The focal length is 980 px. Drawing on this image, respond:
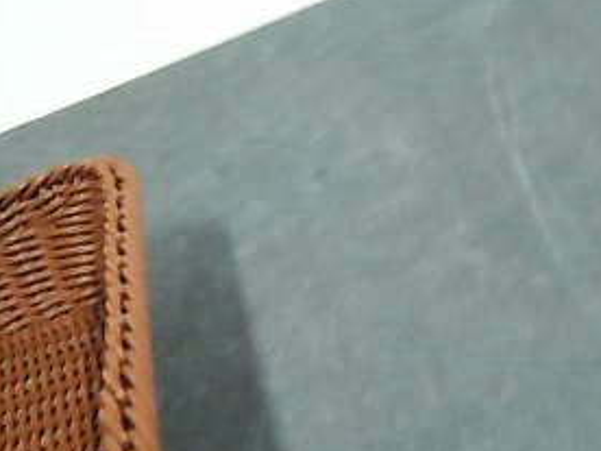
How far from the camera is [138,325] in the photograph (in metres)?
0.309

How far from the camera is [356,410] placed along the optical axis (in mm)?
335

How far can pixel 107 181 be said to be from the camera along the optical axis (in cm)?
41.6

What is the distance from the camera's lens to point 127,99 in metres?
0.715

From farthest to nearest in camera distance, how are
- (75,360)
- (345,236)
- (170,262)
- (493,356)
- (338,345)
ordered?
(170,262) > (345,236) > (75,360) > (338,345) > (493,356)

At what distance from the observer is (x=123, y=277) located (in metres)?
0.340

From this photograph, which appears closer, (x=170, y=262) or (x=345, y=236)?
(x=345, y=236)

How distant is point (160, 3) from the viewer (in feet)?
2.412

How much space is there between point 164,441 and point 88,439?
0.028 metres

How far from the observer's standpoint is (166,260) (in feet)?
1.581

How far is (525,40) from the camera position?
1.818 feet

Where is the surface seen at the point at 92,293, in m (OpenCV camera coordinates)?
(-0.093, 0.030, 0.442)

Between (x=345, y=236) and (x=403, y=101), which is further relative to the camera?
(x=403, y=101)

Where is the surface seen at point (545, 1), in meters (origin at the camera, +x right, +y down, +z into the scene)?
(0.144, -0.131, 0.593)

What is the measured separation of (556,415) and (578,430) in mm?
10

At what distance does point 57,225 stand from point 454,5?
0.320m

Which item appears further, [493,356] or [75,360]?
[75,360]

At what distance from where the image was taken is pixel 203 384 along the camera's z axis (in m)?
0.380

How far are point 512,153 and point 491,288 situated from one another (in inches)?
4.08

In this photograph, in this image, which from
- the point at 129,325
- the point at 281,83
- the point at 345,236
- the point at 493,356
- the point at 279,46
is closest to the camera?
the point at 129,325

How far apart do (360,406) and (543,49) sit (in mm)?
277

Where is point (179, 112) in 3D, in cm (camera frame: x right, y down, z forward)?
(-7.8, -7.3, 65.3)

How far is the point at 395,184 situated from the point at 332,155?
60 millimetres
